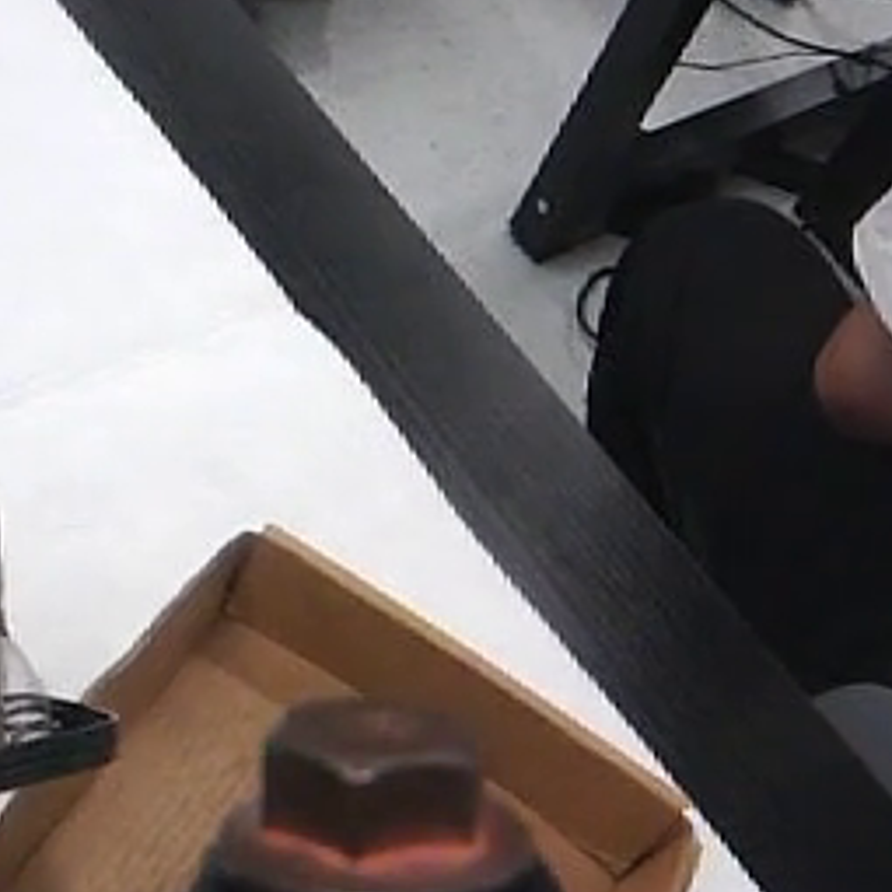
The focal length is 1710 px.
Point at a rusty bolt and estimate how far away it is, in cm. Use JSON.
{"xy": [365, 778], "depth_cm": 10.4}
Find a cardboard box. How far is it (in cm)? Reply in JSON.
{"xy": [274, 627], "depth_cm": 53.0}
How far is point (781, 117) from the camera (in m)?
1.858
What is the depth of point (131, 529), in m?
0.539
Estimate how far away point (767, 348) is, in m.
0.880
